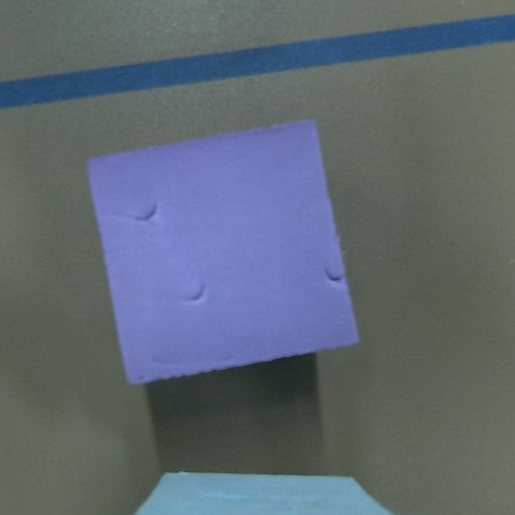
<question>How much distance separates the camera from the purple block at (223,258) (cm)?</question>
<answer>About 13.2 cm from the camera.</answer>
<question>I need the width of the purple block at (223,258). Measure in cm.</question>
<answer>It measures about 6.0 cm.</answer>
